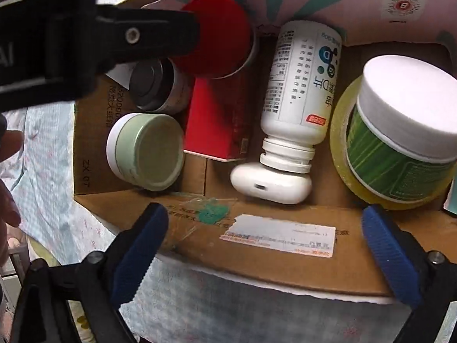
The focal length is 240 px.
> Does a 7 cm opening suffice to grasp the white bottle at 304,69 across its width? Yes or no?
Yes.
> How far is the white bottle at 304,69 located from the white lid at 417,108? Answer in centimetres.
It's about 8.0 cm.
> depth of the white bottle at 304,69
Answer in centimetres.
Close to 14.8 cm.
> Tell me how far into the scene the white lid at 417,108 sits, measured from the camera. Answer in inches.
3.4 in, roughly.
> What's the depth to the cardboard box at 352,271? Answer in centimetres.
I'd say 9.7 cm.
